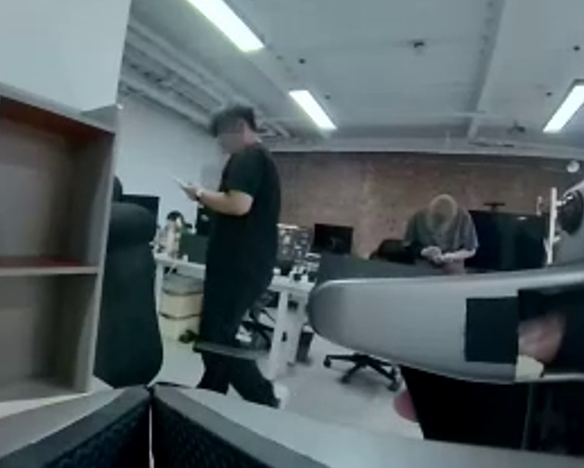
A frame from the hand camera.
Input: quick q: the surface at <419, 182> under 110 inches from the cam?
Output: No
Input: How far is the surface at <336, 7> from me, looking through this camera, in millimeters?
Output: The surface at <336, 7> sits about 2521 millimeters away.
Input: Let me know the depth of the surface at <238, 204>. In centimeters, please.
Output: It's 151.0 centimeters away.
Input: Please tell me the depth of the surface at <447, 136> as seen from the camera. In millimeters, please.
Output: Maybe 4840 millimeters.
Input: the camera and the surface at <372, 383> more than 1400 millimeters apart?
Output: Yes
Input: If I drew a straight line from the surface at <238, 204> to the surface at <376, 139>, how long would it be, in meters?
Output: About 4.077 meters.
